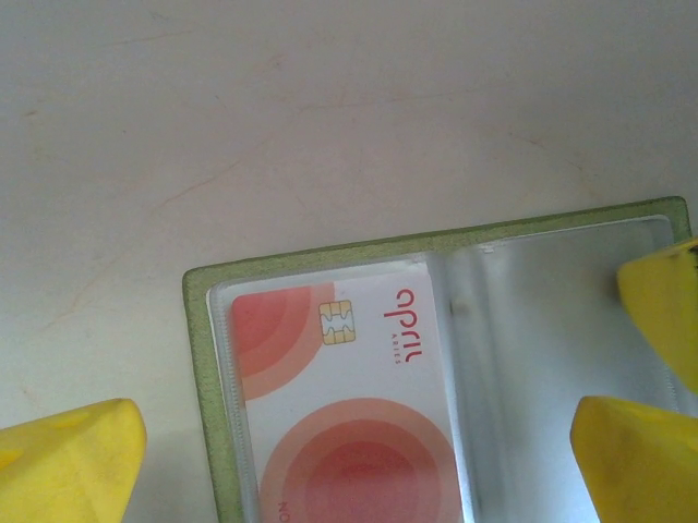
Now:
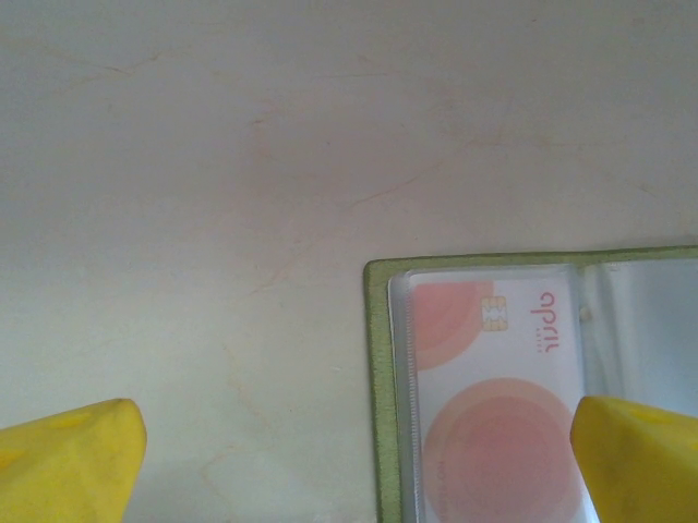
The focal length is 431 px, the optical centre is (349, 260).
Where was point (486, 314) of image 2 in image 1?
[327, 324]
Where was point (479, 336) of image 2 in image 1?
[318, 351]
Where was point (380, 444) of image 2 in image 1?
[218, 484]
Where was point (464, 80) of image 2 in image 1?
[294, 28]
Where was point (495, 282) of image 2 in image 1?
[336, 284]
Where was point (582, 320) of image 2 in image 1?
[455, 316]
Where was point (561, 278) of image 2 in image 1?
[420, 270]
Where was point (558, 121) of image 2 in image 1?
[421, 68]
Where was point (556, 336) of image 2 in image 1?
[418, 341]
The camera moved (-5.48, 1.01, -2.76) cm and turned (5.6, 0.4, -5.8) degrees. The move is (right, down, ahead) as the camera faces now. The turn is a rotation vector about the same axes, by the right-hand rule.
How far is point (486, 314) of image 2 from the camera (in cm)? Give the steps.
Same point in image 1: (327, 324)
Lens distortion: small
Without the rotation = (327, 324) rotated by (-5.6, -0.4, 5.8) degrees = (315, 365)
Parallax in x = 315 - 486 = -171 px
Pixels from centre = 315 - 349 = -34 px
Depth = (focal length * move right - pixels from centre * move ahead) / parallax = (431 * (-5.48) - (-34) * (-2.76)) / (-171) = (-2361.88 - 93.84) / (-171) = -2455.72 / (-171) = 14.4 cm
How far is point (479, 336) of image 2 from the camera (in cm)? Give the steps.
Same point in image 1: (318, 351)
Lens distortion: small
Without the rotation = (318, 351) rotated by (-5.6, -0.4, 5.8) degrees = (303, 392)
Parallax in x = 303 - 479 = -176 px
Pixels from centre = 303 - 349 = -46 px
Depth = (focal length * move right - pixels from centre * move ahead) / parallax = (431 * (-5.48) - (-46) * (-2.76)) / (-176) = (-2361.88 - 126.96) / (-176) = -2488.84 / (-176) = 14.1 cm
